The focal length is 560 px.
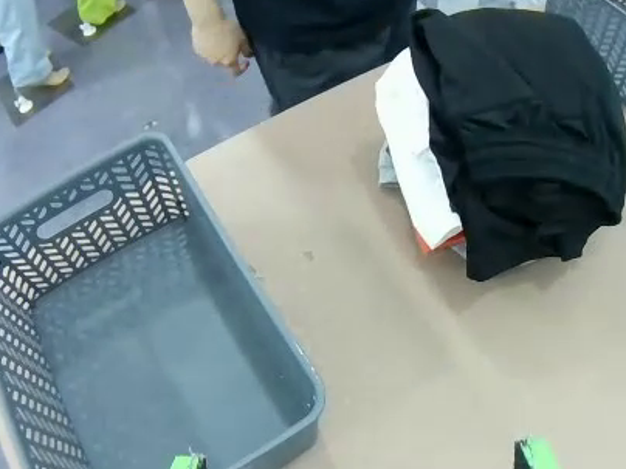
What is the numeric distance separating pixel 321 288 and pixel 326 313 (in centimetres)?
2.7

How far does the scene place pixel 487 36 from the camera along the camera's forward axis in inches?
17.39

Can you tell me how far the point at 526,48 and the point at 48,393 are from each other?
1.730 feet

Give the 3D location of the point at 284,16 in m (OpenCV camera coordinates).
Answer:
(-0.044, -0.312, 0.761)

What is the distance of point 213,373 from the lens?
0.504 metres

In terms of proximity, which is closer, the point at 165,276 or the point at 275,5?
the point at 165,276

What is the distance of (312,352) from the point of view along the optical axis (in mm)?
511

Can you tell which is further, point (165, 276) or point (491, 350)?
point (165, 276)

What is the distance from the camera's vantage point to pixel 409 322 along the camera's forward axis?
0.519 m

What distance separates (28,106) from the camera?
79.51 inches

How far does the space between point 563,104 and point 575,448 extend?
30.7 centimetres

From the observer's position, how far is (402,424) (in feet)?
1.538

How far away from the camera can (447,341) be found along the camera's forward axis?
506mm

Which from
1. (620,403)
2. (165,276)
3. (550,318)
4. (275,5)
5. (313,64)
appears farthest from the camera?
(313,64)

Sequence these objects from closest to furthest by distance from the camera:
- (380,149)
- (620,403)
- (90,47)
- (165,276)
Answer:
(620,403)
(165,276)
(380,149)
(90,47)

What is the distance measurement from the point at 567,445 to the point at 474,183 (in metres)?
0.251

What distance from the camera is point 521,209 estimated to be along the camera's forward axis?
1.474ft

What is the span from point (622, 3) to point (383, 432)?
30.52 inches

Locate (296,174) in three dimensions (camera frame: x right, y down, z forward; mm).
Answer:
(-18, -67, 620)

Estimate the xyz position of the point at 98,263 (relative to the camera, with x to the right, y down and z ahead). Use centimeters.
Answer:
(-23.0, 2.8, 57.2)

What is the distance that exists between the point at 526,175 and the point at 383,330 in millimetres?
196

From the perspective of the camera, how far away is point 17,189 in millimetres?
1820

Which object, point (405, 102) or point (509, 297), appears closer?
point (405, 102)
